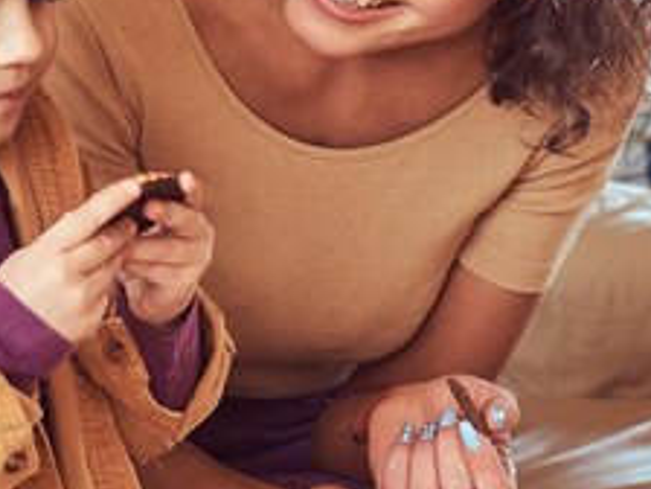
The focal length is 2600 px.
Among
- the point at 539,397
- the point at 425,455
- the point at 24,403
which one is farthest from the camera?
the point at 539,397

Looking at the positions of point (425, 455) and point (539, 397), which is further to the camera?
point (539, 397)

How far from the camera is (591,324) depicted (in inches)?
118

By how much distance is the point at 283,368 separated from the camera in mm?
2234

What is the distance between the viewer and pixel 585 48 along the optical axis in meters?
2.10

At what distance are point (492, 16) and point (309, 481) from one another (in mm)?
417

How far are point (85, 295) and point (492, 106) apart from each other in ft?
2.23

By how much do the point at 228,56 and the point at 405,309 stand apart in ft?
0.86

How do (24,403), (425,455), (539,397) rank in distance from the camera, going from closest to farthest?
(24,403) < (425,455) < (539,397)

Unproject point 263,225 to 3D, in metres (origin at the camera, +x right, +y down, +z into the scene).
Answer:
(-0.05, -0.02, 2.14)

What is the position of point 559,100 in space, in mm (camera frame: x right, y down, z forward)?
(194, -119, 2152)

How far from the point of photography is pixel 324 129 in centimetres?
218

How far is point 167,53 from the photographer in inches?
83.0

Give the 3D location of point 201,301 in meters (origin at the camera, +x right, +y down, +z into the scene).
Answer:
(-0.09, 0.04, 1.85)

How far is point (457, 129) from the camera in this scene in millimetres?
2179

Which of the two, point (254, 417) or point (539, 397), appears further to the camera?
point (539, 397)

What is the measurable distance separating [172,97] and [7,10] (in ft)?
1.47

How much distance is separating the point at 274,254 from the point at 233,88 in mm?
140

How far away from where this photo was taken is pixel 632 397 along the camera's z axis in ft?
9.86

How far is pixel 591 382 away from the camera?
302cm

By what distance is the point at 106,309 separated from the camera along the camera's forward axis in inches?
64.7

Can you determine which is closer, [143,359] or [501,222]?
[143,359]

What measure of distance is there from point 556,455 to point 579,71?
68 centimetres
